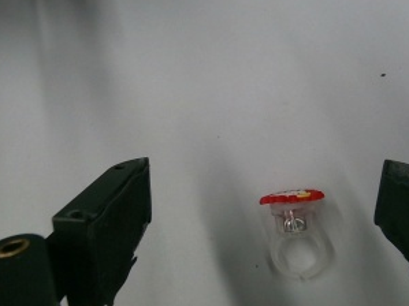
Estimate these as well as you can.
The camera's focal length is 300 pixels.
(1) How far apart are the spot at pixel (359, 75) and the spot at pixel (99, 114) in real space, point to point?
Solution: 13.6 centimeters
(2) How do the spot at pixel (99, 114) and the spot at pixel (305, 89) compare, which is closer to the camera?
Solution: The spot at pixel (305, 89)
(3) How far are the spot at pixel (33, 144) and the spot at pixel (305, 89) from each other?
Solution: 15.2 centimeters
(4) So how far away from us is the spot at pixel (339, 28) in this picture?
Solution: 14.2 centimeters
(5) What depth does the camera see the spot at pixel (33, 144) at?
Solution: 17.7 centimeters
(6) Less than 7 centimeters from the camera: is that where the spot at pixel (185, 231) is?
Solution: No
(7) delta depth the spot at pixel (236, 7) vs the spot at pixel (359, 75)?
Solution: 3.6 centimeters
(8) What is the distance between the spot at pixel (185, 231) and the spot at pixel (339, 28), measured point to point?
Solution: 12.4 centimeters
